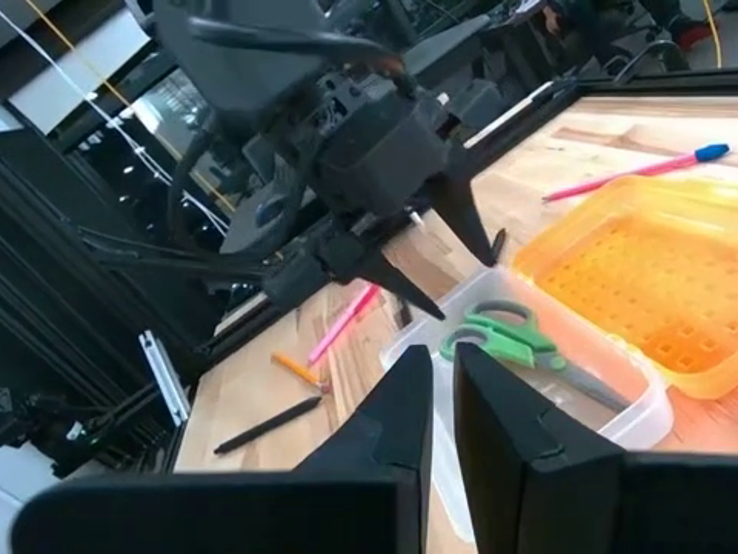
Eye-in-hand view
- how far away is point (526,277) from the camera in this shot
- ~1.3 ft
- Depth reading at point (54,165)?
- ~9.5 ft
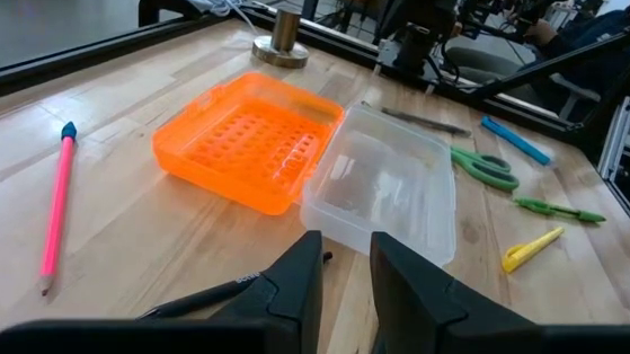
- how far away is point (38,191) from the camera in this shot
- ~0.9 ft
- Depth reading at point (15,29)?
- ~7.3 ft
